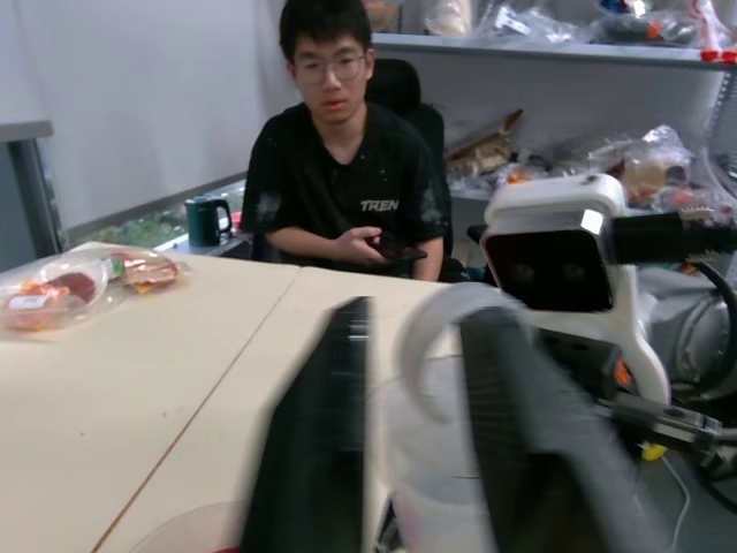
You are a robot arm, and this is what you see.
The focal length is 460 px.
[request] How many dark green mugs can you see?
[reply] One
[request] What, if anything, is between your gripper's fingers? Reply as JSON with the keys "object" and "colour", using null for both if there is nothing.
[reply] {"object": "curved, ring-like item", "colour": "translucent white"}
[request] Find the depth of the point at 439,35.
[reply] 144.1 cm.
[request] As seen in the photo, which lies farther from the camera: the person at 341,160 or the point at 529,20?
[reply] The point at 529,20.
[request] depth from camera for the point at 100,227
[reply] 103.0 cm.
[request] At what distance from the camera does the point at 320,167 appear?
[reply] 97.2 cm.
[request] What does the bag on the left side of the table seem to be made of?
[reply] It seems to be made of clear plastic.
